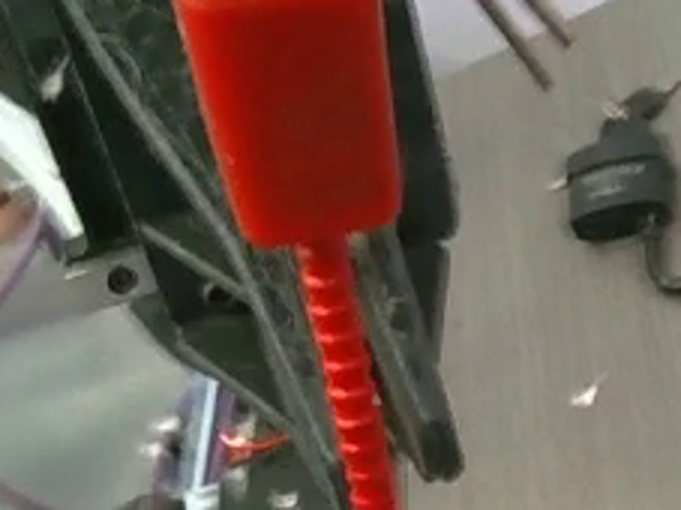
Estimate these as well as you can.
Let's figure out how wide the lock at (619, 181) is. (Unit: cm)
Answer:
Something like 5.9 cm.
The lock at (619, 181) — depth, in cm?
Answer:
The camera is 60.7 cm from the lock at (619, 181).
